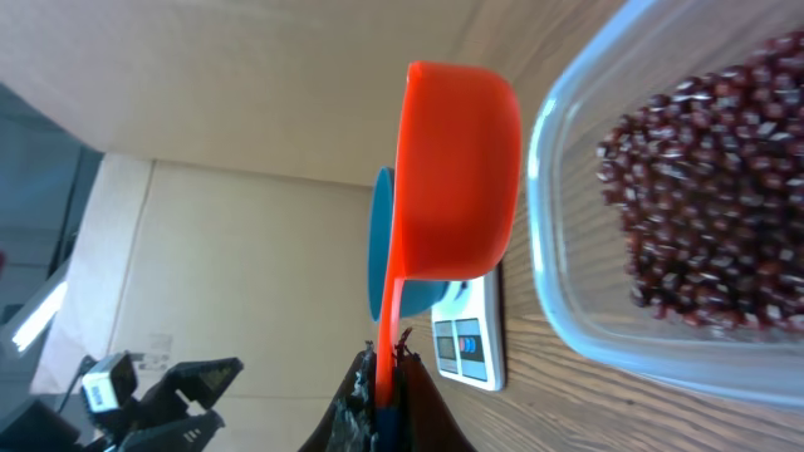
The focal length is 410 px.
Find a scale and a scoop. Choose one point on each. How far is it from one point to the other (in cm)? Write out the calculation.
Scale: at (467, 327), depth ~ 39.3 cm
Scoop: at (459, 146), depth ~ 9.5 cm
Gap across the image ~ 12.9 cm
Depth gap = 39.3 - 9.5 = 29.8 cm
Straight-line distance = sqrt(gap across the image**2 + depth gap**2) = sqrt(12.9**2 + 29.8**2) = 32.5 cm
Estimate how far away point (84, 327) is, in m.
1.063
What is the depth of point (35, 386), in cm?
101.4
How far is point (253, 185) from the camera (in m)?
1.196
